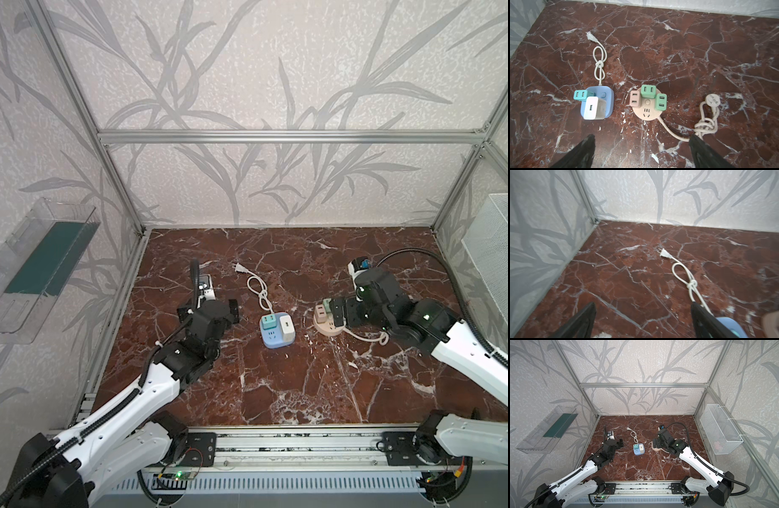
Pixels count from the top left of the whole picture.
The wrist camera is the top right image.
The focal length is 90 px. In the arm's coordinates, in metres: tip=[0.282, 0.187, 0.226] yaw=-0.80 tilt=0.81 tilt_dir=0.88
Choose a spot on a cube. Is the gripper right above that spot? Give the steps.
Cube: at (591, 108)
Going straight down, the gripper lands at: (647, 126)
Gap right in the image ~ -0.141 m
Gap up in the image ~ 0.044 m
Image right, in the arm's axes = (cos(yaw), sin(yaw)) = (cos(-0.80), sin(-0.80)) = (0.697, -0.717)
Image up, in the arm's axes = (-sin(yaw), cos(yaw)) = (0.717, 0.697)
Move = gap right * image right + gap up * image up = -0.141 * (0.697, -0.717) + 0.044 * (0.717, 0.697) = (-0.067, 0.132) m
New position = tip + move = (0.282, 0.187) + (-0.067, 0.132) = (0.215, 0.319) m
Distance to move = sqrt((-0.067)**2 + 0.132**2) = 0.148 m
Lined up (within 0.02 m)? 0.148 >= 0.02, so no
